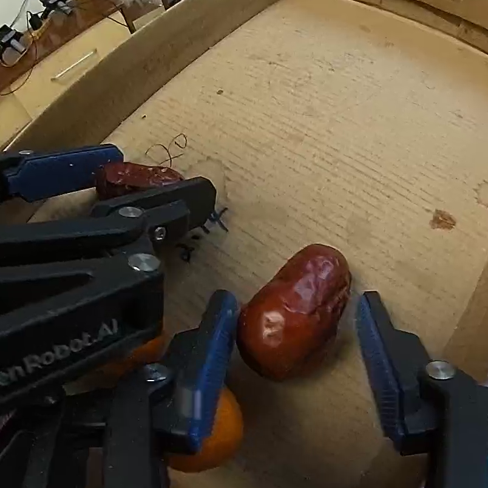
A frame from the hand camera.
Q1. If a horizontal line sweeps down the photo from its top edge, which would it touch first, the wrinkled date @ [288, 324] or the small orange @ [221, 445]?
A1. The wrinkled date.

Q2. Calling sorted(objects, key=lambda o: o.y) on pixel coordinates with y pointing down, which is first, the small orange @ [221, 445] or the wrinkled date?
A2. The wrinkled date.

